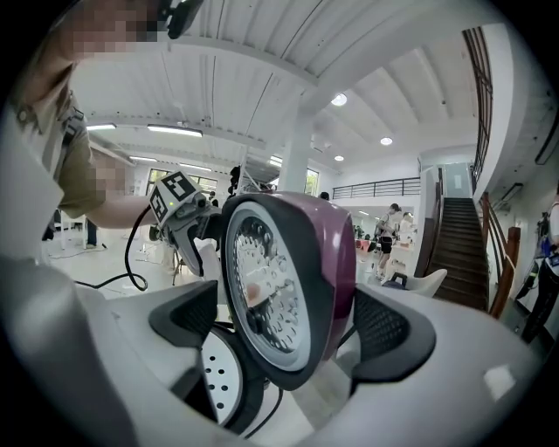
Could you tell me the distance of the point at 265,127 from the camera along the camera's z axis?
2.220 metres

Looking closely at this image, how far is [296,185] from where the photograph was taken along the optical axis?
1.409 metres

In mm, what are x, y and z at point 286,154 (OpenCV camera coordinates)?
(40, -752, 1427)

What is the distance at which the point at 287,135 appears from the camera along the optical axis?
4.905 feet

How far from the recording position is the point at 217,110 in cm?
175.3

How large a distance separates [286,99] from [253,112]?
0.651 meters

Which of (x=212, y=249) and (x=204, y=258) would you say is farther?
(x=212, y=249)

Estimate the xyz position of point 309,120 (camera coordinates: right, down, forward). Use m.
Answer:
(0.333, -1.272, 1.419)

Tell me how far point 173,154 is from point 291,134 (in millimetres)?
4473

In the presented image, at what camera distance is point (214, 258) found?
1025 mm

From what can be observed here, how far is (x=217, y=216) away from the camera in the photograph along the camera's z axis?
0.877 feet

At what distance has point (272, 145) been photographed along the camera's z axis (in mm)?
2414

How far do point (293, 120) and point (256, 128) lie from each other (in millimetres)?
1254

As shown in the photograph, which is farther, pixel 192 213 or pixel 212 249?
pixel 212 249

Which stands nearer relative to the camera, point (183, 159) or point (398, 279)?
point (398, 279)

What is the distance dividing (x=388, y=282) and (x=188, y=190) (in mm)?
1351

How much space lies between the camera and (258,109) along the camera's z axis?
1739mm

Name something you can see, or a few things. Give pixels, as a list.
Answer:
- lid (288, 279)
